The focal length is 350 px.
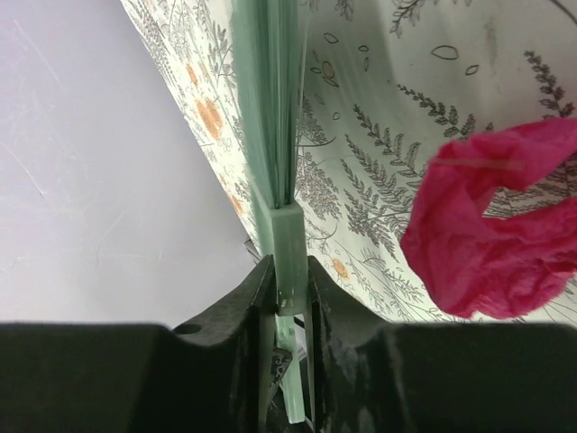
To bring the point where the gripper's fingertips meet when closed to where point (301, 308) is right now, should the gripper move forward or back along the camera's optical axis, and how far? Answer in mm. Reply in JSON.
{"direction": "back", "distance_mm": 32}

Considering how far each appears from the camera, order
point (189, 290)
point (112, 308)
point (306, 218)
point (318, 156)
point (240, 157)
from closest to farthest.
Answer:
point (318, 156) → point (306, 218) → point (240, 157) → point (112, 308) → point (189, 290)

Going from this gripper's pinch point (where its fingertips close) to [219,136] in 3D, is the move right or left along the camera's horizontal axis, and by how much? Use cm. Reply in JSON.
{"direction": "left", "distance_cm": 7.3}

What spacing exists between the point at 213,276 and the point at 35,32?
423 millimetres

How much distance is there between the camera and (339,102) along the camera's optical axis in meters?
0.153

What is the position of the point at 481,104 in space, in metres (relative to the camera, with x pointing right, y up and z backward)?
(0.052, 0.032, -0.096)

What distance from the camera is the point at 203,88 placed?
31.8cm

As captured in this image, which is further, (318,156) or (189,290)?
(189,290)

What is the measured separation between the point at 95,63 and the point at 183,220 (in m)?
0.252

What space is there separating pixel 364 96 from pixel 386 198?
48 millimetres

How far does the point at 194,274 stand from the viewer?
60.8 centimetres

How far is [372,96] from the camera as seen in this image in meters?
0.132

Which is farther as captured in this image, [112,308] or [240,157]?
[112,308]

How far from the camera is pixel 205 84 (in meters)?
0.305

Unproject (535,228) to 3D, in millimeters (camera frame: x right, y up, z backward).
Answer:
(53, -2, -76)

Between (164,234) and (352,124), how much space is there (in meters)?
0.479

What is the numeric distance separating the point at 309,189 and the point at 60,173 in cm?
41.7

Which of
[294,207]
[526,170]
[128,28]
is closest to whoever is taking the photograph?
[526,170]

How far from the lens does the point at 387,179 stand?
15.4cm

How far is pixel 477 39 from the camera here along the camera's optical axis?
88 millimetres

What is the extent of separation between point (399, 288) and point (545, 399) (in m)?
0.178

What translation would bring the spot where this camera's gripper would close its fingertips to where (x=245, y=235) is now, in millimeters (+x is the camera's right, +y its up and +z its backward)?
(-81, -8, -485)

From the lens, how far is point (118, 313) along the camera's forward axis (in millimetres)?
566

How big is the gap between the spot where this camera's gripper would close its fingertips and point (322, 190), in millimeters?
83

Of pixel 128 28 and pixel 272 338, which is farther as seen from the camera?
pixel 128 28

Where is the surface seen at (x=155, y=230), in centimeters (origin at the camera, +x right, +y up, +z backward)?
(-21.7, -1.6, -56.1)

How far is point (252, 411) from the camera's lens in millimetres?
74
